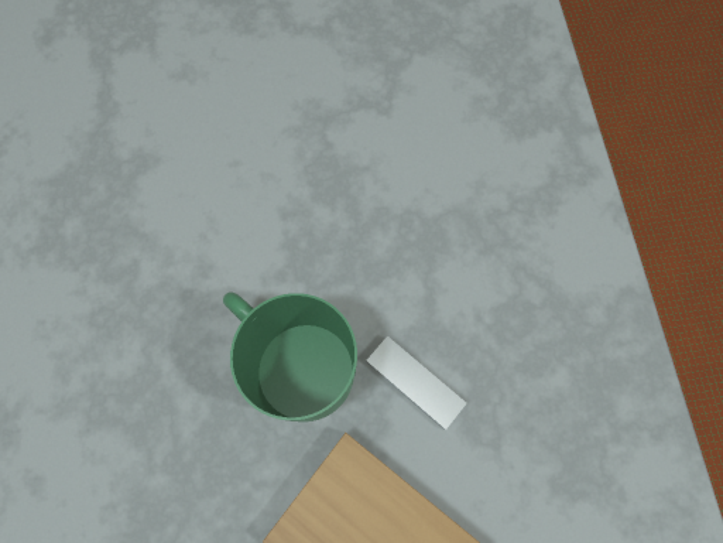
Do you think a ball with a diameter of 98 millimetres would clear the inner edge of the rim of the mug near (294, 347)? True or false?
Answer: False.
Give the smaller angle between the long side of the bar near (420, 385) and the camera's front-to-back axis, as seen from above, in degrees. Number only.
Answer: 49
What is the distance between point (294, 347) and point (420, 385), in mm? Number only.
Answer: 90
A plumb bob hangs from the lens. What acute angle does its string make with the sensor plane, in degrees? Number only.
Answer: 72
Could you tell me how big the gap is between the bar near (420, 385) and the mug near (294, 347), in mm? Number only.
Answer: 8
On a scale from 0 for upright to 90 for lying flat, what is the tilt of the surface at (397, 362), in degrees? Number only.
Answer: 90
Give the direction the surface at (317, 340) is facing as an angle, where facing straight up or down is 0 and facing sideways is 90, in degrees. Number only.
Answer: 0
